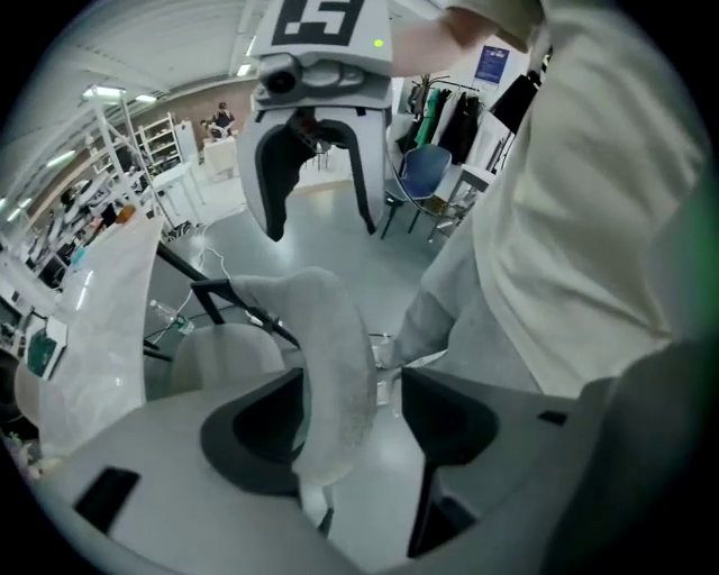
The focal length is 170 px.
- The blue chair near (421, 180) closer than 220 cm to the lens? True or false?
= True
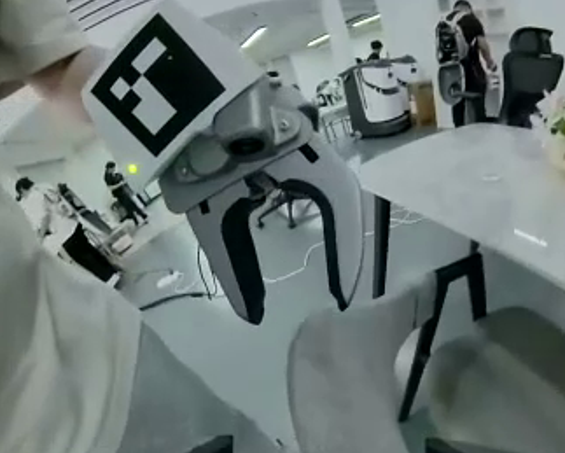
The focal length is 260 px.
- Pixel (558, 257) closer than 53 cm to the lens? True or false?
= True
